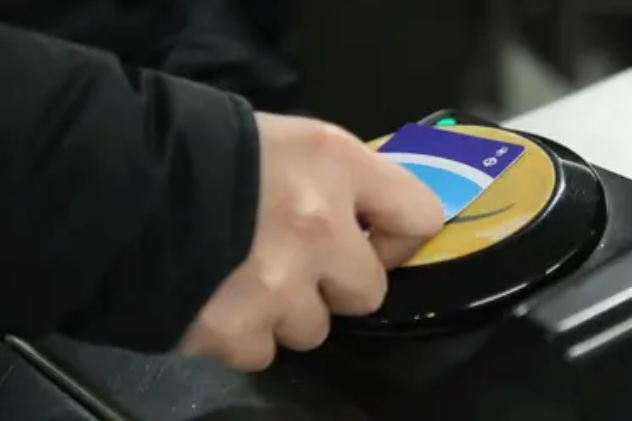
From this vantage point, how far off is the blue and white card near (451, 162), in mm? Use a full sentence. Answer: The range from the camera to the blue and white card near (451, 162) is 918 millimeters.
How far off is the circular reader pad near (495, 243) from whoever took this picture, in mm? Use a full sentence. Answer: From the lens, the circular reader pad near (495, 243) is about 846 millimeters away.
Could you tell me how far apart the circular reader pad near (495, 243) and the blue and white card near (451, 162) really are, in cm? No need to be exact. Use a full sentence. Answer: From the circular reader pad near (495, 243) to the blue and white card near (451, 162) it is 8 centimeters.
